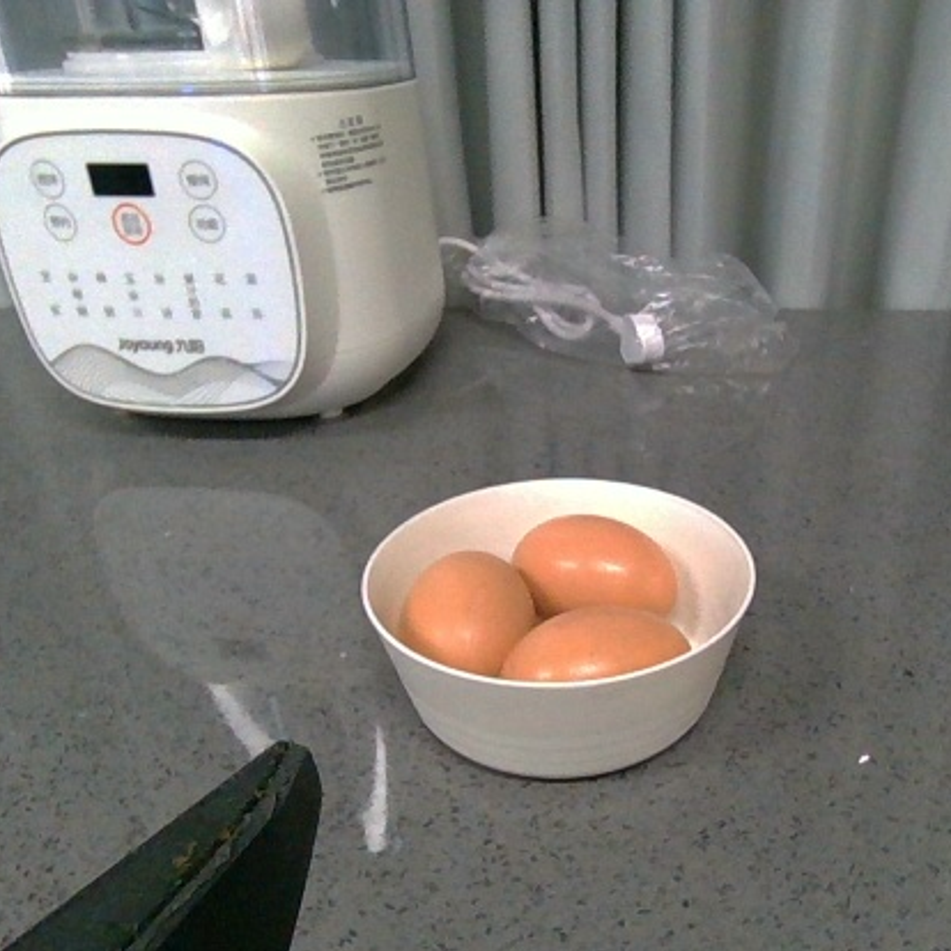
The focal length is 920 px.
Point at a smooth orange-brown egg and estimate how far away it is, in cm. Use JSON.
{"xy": [580, 561], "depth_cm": 29.8}
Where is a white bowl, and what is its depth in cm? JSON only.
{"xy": [534, 729], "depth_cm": 24.2}
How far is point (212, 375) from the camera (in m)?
0.45
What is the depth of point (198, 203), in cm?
41.0
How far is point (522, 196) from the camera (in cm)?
67.7
